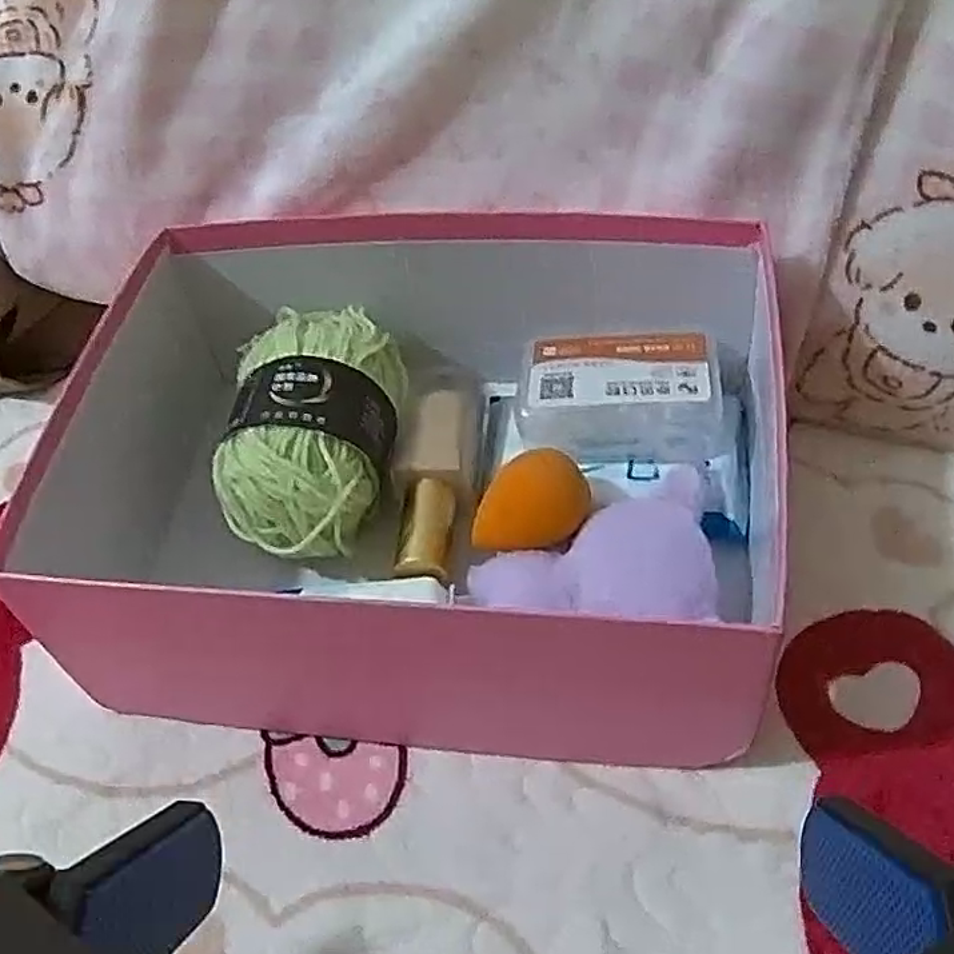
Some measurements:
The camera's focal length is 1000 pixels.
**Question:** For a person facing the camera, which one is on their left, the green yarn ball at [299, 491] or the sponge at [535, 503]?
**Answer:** the sponge

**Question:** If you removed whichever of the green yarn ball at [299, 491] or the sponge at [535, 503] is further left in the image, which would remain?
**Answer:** the sponge

